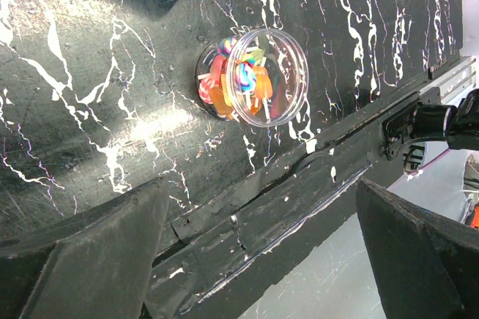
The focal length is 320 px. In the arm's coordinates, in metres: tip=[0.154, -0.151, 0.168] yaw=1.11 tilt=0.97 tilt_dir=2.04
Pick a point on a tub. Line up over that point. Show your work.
Tub: at (254, 77)
Where the gripper would land: (141, 146)
Gap right in the image ≈ 0.085 m
Gap up in the image ≈ 0.058 m
Image right, in the arm's axes = (cos(yaw), sin(yaw)) = (cos(1.11), sin(1.11)) = (0.445, 0.896)
Image up, in the arm's axes = (-sin(yaw), cos(yaw)) = (-0.896, 0.445)
Move = gap right · image right + gap up · image up = 0.085 · (0.445, 0.896) + 0.058 · (-0.896, 0.445) = (-0.014, 0.102) m
Target = tip + move = (0.154, -0.151) + (-0.014, 0.102) = (0.140, -0.049) m
Distance to move = √((-0.014)² + 0.102²) = 0.103 m
Lined up before the move (within 0.02 m)? 0.103 ≥ 0.02, so no
